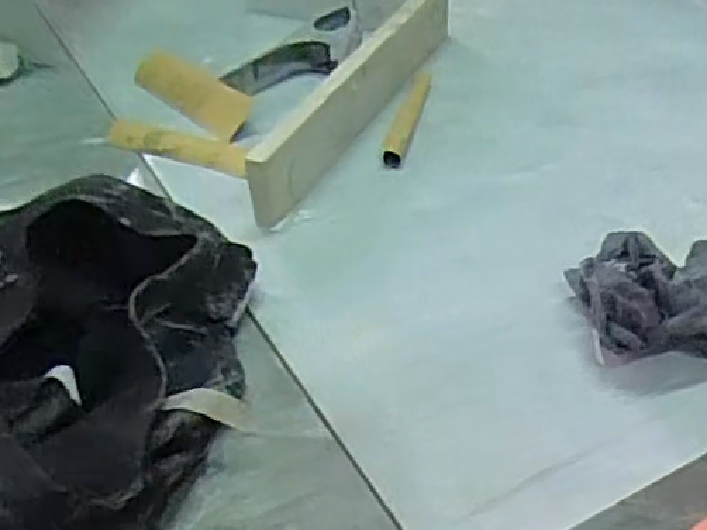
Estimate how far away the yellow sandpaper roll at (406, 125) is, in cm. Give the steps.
Opposite edges: (426, 71), (386, 168)
Real size ~ 8.3 cm
Apparent size = sqrt((426 - 386)**2 + (168 - 71)**2) = 105 px
Focal length ~ 840 px
Depth = focal length * real size / apparent size = 840 * 8.3 / 105 = 66.4 cm
